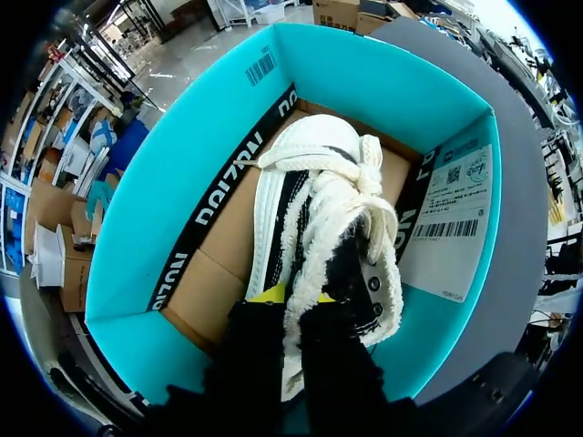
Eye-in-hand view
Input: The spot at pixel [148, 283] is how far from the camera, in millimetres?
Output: 149 mm
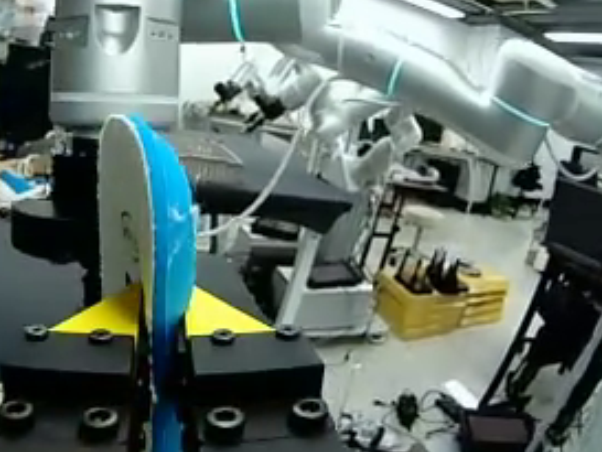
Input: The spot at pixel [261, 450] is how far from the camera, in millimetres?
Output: 77 mm
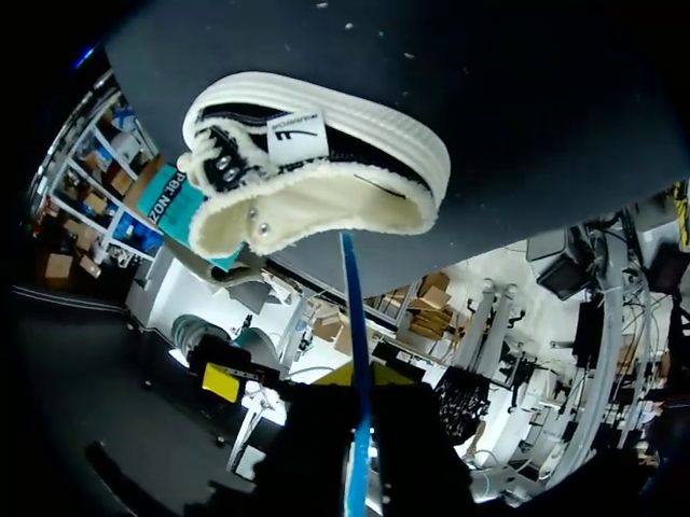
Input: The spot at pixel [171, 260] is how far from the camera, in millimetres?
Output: 3198 mm
